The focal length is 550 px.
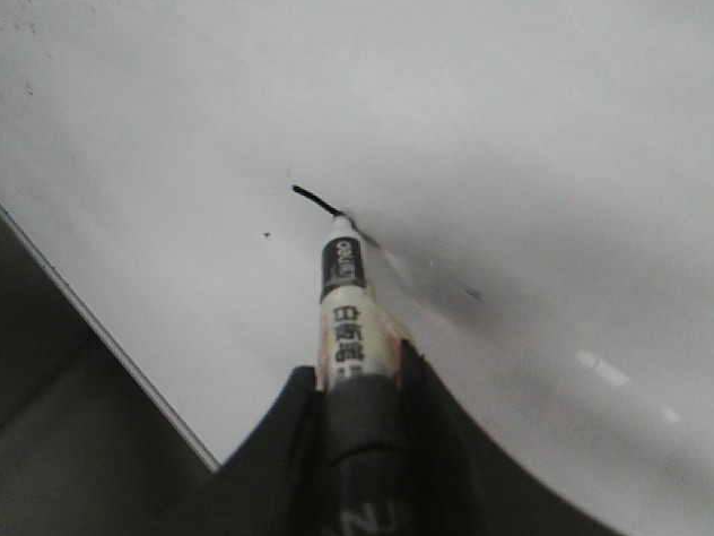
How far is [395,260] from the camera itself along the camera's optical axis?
0.200 m

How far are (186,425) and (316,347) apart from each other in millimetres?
203

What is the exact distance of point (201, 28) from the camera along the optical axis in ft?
0.695

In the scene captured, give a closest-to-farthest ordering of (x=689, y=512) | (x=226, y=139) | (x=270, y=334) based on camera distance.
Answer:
(x=689, y=512) < (x=226, y=139) < (x=270, y=334)

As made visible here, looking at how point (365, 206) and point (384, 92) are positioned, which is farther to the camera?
point (365, 206)

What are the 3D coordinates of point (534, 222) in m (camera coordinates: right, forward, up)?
(0.050, 0.158, 0.013)

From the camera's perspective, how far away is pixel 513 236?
0.164 meters

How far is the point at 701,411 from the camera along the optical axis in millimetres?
148

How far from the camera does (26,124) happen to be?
14.33 inches

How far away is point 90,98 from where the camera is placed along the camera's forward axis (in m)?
0.291

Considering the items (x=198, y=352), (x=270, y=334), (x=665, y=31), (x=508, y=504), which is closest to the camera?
(x=508, y=504)

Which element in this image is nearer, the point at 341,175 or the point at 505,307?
the point at 505,307

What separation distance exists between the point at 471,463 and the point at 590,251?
0.094 meters

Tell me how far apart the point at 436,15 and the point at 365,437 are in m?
0.120

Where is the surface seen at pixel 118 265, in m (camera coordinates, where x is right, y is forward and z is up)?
(-0.156, 0.366, 0.002)

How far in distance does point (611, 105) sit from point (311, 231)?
12.1 cm

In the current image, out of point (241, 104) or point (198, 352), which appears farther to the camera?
point (198, 352)

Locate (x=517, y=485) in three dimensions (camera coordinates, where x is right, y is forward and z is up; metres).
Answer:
(0.020, 0.071, -0.027)

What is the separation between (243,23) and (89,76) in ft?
0.421

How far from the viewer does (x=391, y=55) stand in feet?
0.549

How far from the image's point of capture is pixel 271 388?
0.953 feet

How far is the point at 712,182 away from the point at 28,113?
375mm

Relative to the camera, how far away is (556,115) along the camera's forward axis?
0.469ft
